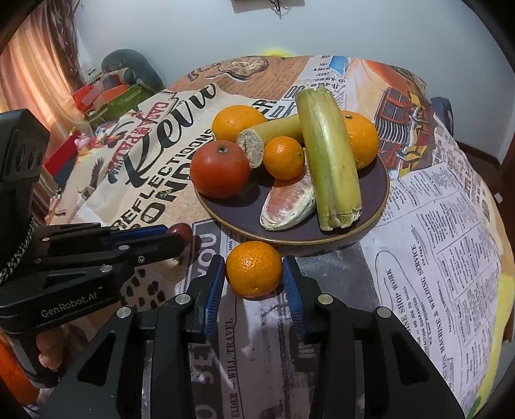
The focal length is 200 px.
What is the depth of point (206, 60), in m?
1.033
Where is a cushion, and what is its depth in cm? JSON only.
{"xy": [129, 69], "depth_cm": 96.5}
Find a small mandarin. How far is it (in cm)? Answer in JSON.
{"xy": [253, 268], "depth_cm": 11.1}
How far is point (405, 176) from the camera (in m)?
0.163
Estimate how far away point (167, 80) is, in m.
1.183
